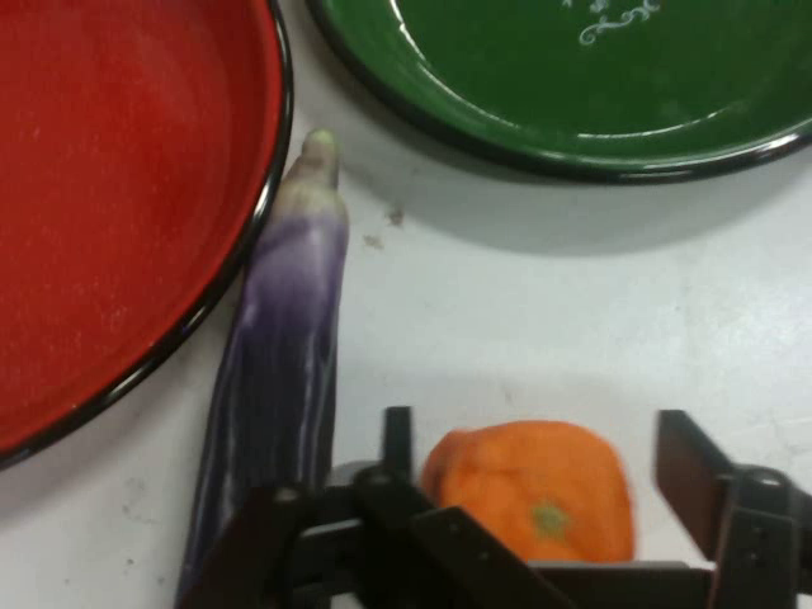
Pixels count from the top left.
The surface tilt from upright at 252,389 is 87°.
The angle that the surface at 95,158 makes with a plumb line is 89°.
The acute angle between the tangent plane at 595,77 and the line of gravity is 90°.
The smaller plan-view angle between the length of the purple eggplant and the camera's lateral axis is 86°.
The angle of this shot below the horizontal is 70°.
